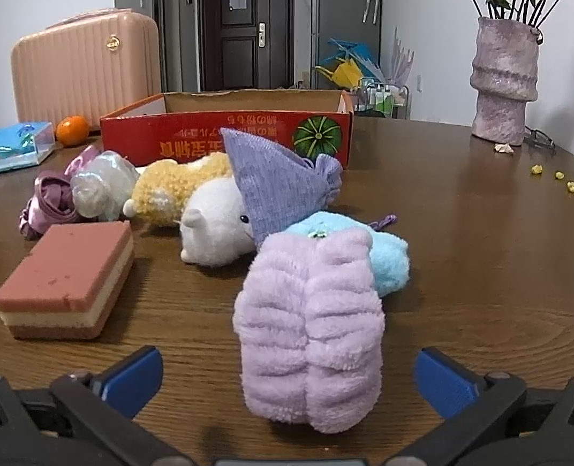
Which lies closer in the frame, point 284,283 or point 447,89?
point 284,283

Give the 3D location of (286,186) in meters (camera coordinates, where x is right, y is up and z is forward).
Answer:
(-0.001, 0.032, 0.278)

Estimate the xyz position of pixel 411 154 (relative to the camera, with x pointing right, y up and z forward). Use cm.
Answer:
(17.9, 11.4, 55.0)

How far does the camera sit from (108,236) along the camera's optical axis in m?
0.261

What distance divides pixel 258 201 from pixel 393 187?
0.218 m

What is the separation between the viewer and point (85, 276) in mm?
215

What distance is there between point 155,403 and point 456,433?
15.5 centimetres

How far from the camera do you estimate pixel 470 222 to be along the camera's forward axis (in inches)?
13.97

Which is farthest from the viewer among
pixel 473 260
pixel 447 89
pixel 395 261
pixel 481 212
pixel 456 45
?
pixel 447 89

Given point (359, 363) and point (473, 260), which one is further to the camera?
point (473, 260)

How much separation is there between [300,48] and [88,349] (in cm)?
495.1

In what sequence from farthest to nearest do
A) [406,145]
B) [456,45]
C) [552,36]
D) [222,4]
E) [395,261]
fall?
[222,4]
[456,45]
[552,36]
[406,145]
[395,261]

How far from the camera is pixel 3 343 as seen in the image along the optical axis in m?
0.203

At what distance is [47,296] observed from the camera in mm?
198

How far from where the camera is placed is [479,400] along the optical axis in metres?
0.073

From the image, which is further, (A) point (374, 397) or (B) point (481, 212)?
(B) point (481, 212)

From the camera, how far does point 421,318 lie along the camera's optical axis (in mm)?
234

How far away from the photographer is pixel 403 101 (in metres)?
2.090

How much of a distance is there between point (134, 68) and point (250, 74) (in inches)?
173.08

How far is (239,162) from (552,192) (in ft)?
1.398

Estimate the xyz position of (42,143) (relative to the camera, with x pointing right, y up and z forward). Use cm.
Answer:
(-41.1, 15.7, 56.8)

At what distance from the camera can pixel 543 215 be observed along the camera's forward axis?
37.7cm

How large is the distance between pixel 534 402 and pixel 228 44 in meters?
5.116
